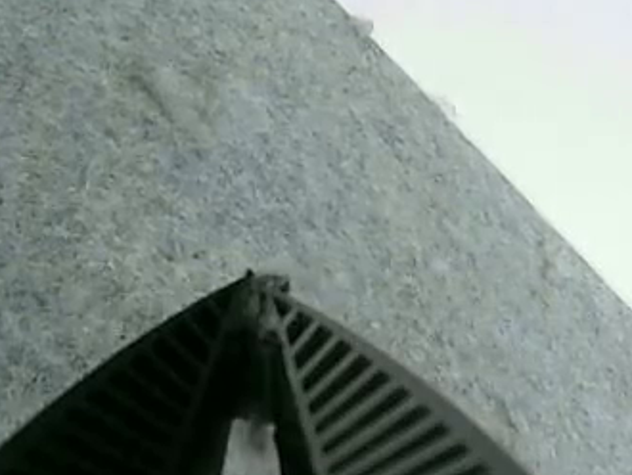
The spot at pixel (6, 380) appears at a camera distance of 0.212 m.
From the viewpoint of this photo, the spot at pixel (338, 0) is 0.446 m away.
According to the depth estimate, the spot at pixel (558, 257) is 0.468 m from the camera.
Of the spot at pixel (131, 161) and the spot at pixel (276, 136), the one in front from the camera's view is the spot at pixel (131, 161).
